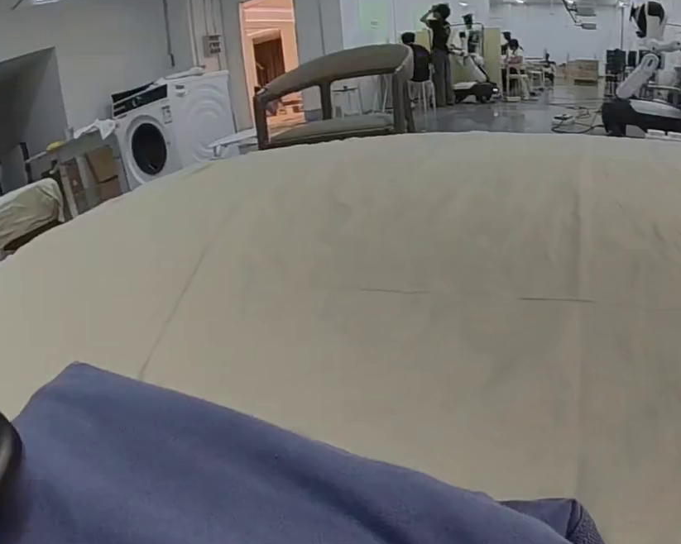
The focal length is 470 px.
Comparing how far the surface at (248, 347) and the surface at (196, 168) are from the camera, the farther is the surface at (196, 168).
The distance from the surface at (196, 168) to the surface at (357, 54) is 113.9 cm.
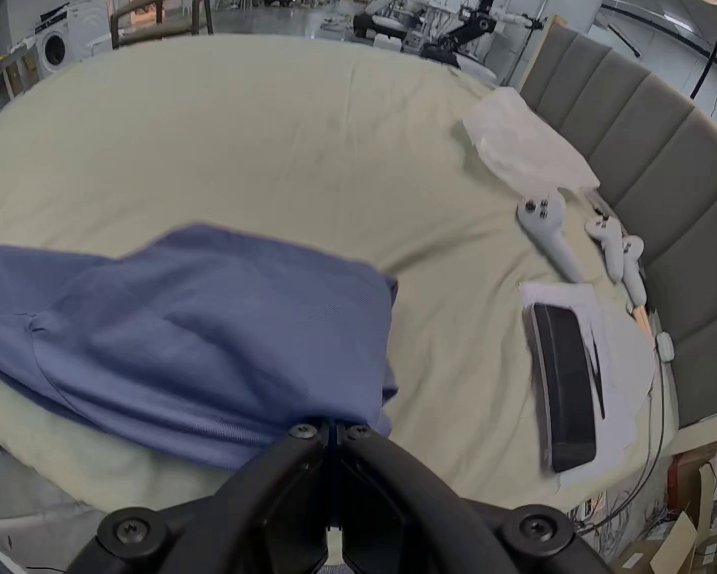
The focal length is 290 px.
Comparing how far the surface at (149, 412) and the surface at (569, 275) are from the camera, the farther is the surface at (569, 275).
The distance from the surface at (562, 427) to the surface at (569, 275) is 19.9 cm.
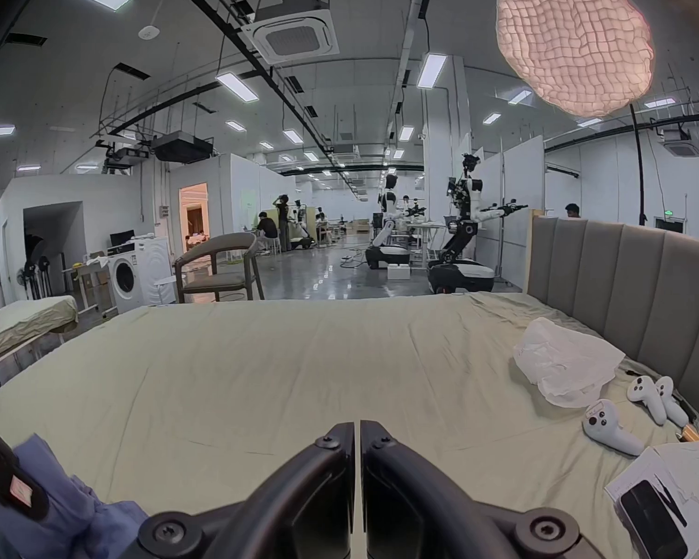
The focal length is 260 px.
Comparing how far the surface at (408, 525) and the surface at (551, 225) are from the camera, the farther is the surface at (551, 225).
The distance from the surface at (322, 274) to the surface at (551, 225) is 357.6 cm.
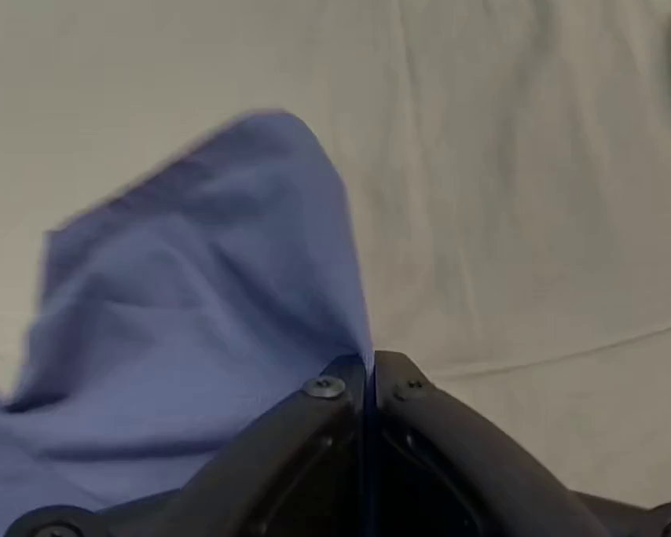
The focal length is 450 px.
Comparing how far the surface at (25, 341) and the surface at (71, 13) are from the camera, the farther is the surface at (71, 13).
The distance from the surface at (564, 7) to the surface at (71, 13) is 40.3 cm.
